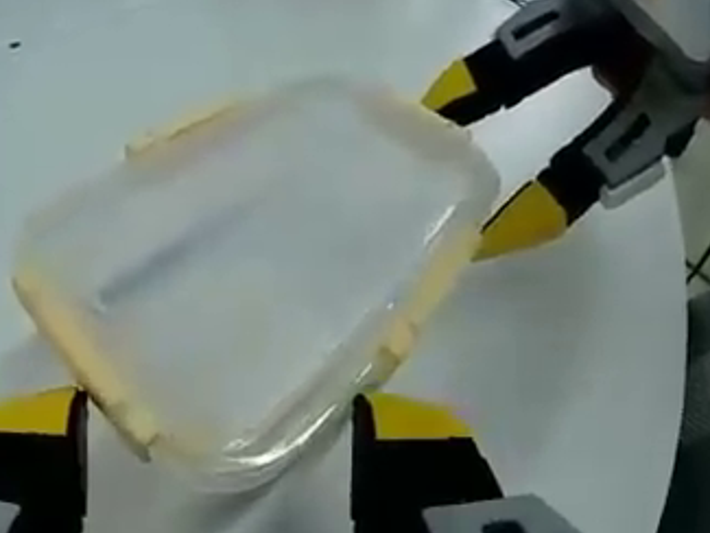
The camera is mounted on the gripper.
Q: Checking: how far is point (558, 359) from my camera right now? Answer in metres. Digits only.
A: 0.233
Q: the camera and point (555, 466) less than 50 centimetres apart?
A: Yep.
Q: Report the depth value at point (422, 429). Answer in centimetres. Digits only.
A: 10.0
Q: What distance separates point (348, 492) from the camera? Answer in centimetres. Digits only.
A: 16.6
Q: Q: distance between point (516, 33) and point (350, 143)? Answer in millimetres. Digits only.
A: 102
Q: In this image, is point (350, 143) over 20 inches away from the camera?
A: Nope.
